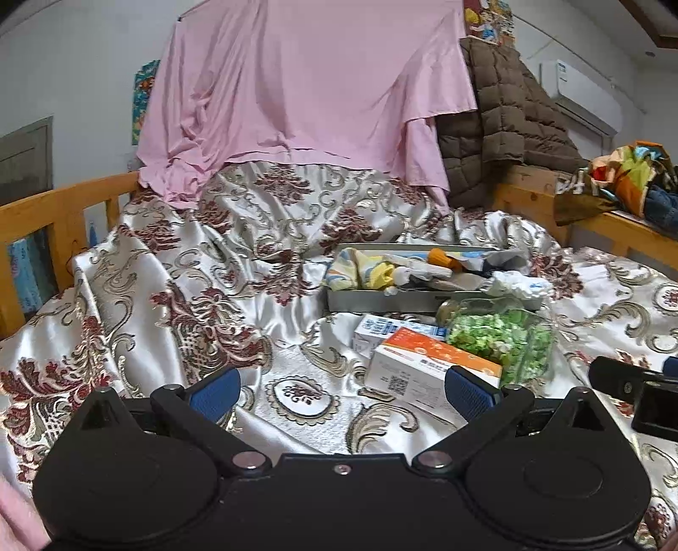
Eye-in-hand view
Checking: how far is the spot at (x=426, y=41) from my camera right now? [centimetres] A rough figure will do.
102 cm
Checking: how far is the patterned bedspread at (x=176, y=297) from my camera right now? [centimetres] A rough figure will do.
32 cm
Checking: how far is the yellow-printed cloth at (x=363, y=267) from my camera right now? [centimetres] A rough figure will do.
47 cm
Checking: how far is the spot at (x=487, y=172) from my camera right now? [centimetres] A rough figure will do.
90 cm
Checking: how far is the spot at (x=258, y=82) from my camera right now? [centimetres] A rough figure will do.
100 cm
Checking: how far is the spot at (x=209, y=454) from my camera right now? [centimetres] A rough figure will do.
6 cm
